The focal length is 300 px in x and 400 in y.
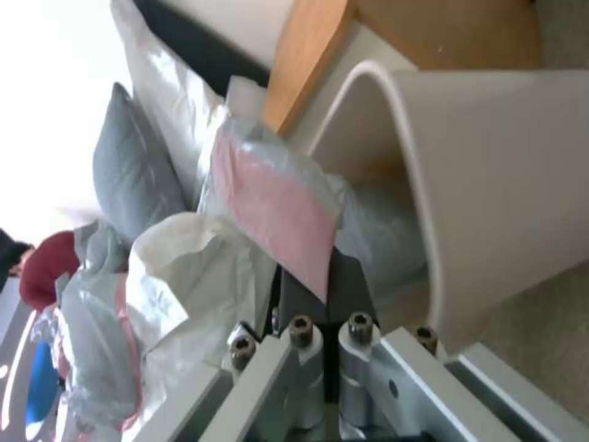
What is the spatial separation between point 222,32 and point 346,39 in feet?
1.86

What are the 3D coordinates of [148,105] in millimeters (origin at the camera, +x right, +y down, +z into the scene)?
(-391, -231, 793)

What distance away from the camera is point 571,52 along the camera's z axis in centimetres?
54.3

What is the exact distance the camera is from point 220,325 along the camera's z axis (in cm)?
60.4

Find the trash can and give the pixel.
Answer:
[491, 183]

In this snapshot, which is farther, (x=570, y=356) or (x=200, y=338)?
(x=200, y=338)

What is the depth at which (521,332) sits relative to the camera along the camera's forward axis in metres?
0.51

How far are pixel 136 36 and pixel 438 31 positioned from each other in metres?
0.72

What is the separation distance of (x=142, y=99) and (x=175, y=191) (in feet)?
0.66

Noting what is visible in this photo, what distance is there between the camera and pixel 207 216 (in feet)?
2.03

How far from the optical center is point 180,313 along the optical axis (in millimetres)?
511

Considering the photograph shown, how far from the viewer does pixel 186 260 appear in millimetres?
550

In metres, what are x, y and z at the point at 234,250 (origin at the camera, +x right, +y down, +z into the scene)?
(-0.128, 0.046, 0.629)

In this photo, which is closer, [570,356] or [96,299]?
[570,356]

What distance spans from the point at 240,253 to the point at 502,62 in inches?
21.53

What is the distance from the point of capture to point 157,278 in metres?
0.48

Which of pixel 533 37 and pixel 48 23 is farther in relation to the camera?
pixel 48 23

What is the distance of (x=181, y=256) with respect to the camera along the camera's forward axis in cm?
53.8
